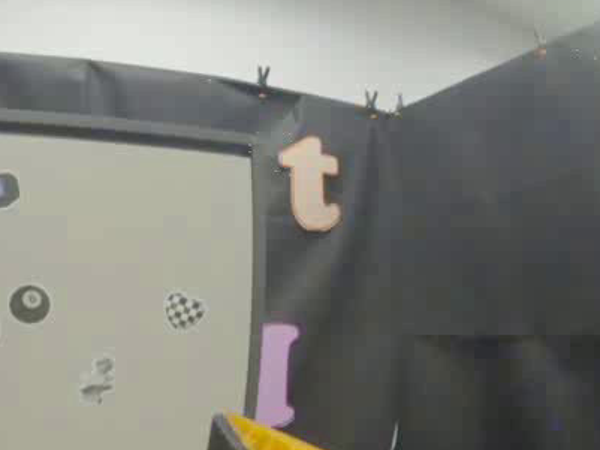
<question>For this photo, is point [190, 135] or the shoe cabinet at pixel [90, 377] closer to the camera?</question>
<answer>the shoe cabinet at pixel [90, 377]</answer>
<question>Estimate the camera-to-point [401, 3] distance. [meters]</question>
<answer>~2.34 meters</answer>
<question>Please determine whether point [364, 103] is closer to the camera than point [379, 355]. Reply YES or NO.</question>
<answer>NO</answer>
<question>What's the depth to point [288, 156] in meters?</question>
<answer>~1.33 meters</answer>
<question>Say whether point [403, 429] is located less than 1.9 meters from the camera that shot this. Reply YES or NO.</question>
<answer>YES</answer>
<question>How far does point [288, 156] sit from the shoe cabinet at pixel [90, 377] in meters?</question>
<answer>~0.98 meters</answer>
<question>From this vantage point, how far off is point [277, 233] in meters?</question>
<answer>~1.26 meters</answer>
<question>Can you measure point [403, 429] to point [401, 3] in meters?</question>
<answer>~2.21 meters</answer>
